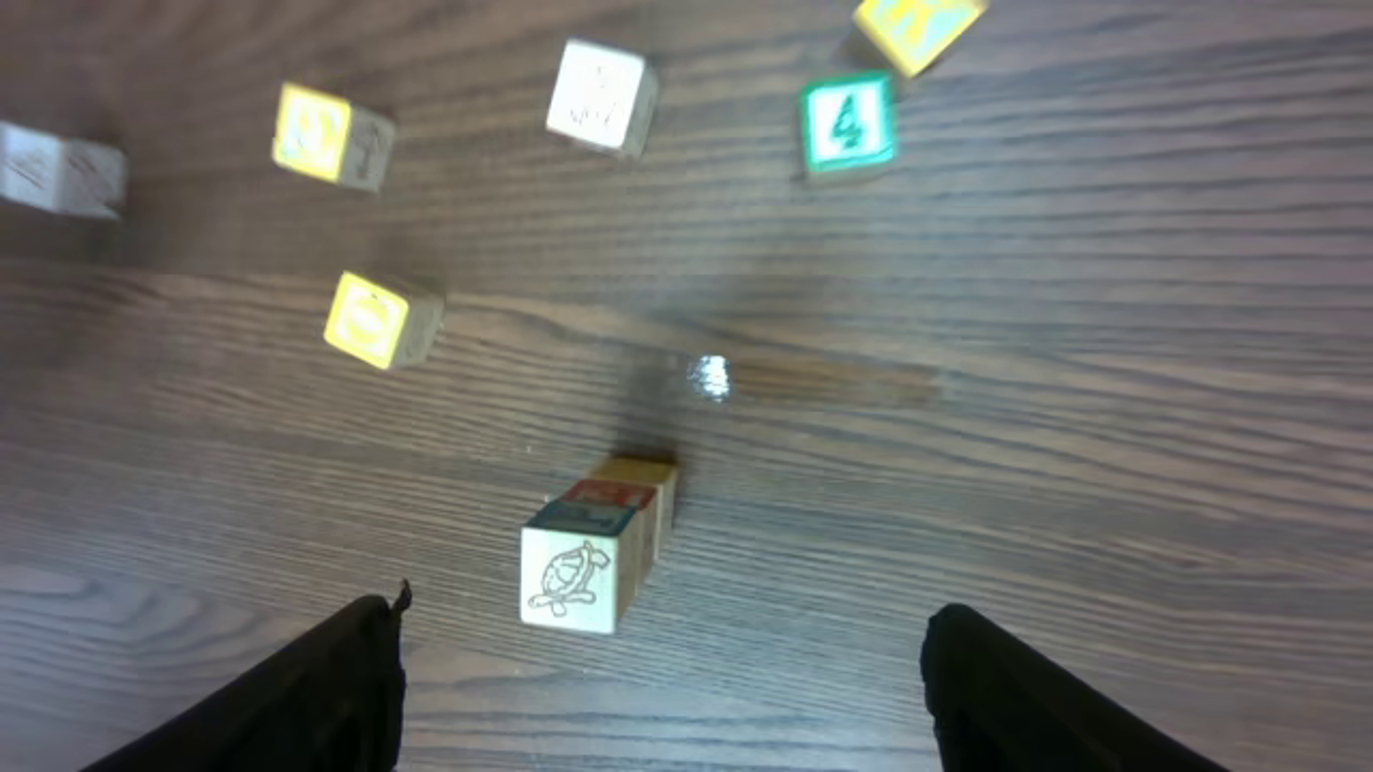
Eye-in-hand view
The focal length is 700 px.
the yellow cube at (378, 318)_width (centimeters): 4.1
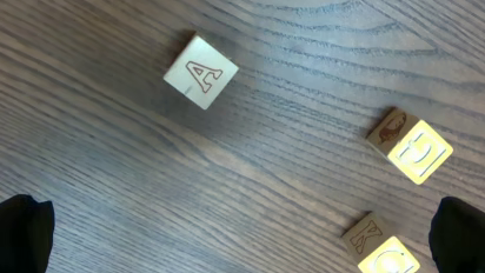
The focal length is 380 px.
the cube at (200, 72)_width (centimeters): 3.1
